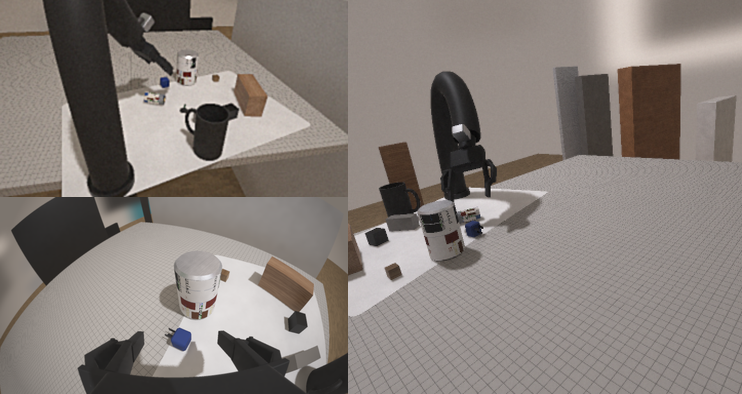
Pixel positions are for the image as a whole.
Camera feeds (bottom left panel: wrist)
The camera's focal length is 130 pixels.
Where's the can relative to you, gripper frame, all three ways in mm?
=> 23 mm right, 66 mm up and 28 mm forward to get there.
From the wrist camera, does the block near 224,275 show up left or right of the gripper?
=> Right!
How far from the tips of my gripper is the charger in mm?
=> I estimate 52 mm.
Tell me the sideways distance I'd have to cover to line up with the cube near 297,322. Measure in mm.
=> 235 mm right.
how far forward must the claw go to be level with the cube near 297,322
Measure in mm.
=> 23 mm forward.
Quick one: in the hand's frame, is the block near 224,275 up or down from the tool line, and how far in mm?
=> Around 96 mm up, I think.
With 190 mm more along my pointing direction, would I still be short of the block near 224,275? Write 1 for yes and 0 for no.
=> 0
